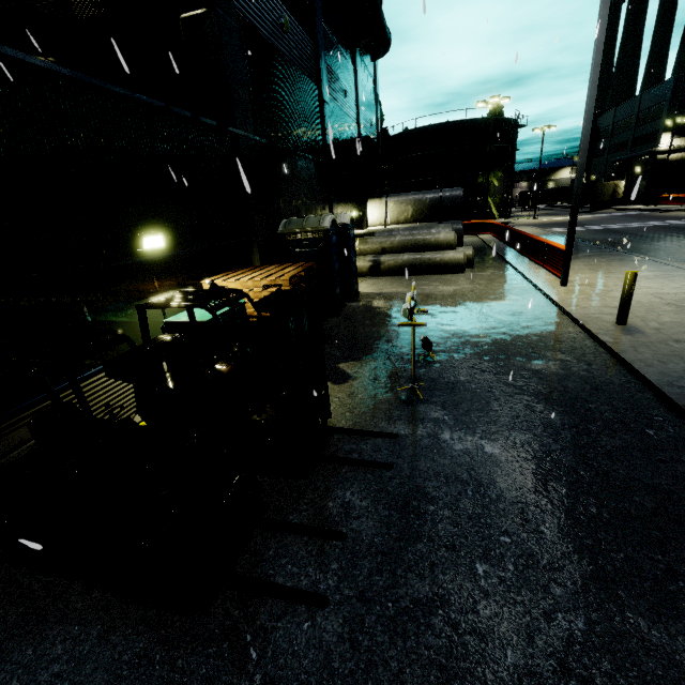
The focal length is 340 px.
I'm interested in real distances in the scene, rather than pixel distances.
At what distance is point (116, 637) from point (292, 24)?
1655 cm

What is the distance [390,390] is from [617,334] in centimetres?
516

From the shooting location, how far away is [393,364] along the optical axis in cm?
714

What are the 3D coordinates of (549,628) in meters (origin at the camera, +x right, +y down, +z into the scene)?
(1.57, 2.16, 2.59)

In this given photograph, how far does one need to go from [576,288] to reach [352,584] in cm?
1138

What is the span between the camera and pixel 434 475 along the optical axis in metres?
4.14

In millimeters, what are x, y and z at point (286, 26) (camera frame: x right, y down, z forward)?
(-1806, -10165, 11008)

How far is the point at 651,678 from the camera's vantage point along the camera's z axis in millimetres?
2285

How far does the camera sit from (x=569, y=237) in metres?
10.6

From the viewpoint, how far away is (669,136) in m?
44.7

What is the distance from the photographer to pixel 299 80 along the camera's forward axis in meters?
12.7

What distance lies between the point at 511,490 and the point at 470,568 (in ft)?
3.71

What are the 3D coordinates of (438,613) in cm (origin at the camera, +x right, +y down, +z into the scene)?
(77, 218, 275)

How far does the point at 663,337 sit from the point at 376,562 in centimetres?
747

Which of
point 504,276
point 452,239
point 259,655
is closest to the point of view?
point 259,655

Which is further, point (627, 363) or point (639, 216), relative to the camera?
point (639, 216)

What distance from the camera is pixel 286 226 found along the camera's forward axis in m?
10.0

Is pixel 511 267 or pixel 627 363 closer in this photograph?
pixel 627 363

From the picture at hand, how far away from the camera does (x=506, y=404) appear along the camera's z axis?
5430 millimetres

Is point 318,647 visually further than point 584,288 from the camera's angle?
No

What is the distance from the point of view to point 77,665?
263 cm

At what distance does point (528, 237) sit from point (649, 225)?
770 inches

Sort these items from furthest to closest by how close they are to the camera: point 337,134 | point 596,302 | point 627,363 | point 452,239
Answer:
point 337,134, point 452,239, point 596,302, point 627,363
